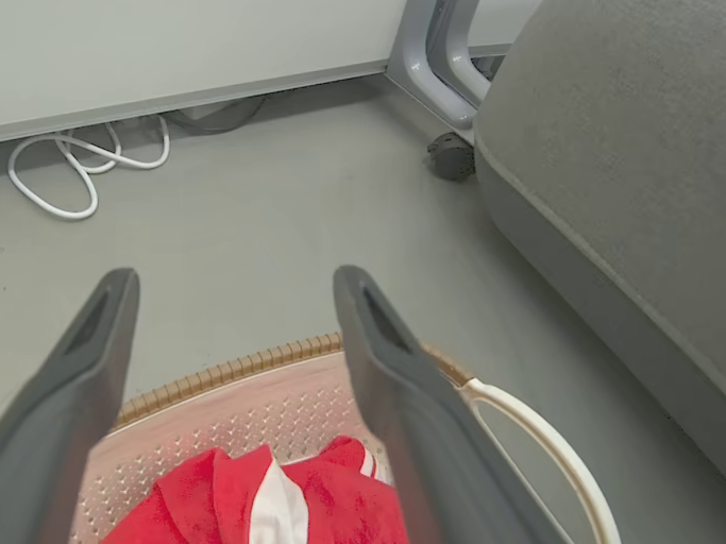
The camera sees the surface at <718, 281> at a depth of 40.4 centimetres.
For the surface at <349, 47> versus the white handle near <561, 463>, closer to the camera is the white handle near <561, 463>.
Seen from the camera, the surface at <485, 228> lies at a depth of 66.8 centimetres.
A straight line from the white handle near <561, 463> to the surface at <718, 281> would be 20.2 centimetres long.
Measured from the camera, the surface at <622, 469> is 50.1 centimetres away.
